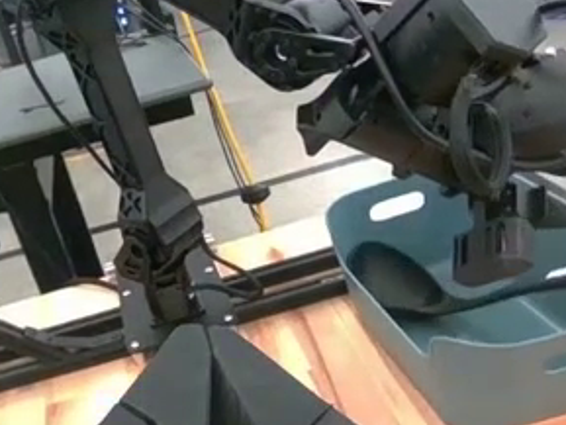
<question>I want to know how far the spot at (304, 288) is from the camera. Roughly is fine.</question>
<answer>73 cm</answer>
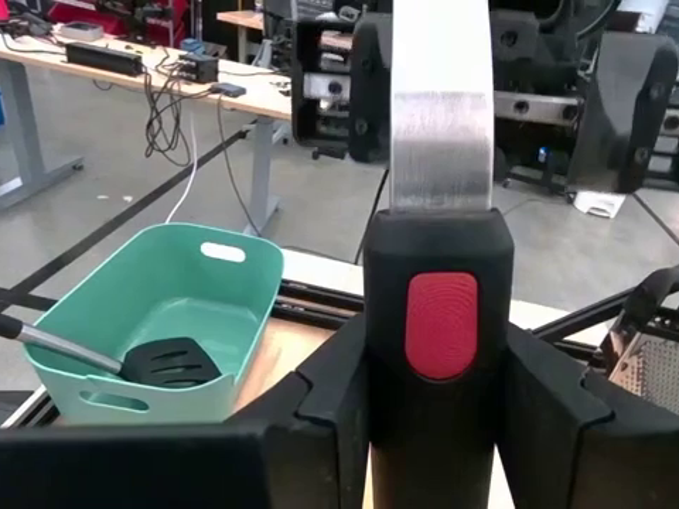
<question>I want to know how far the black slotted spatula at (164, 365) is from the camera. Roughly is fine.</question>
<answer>55 cm</answer>
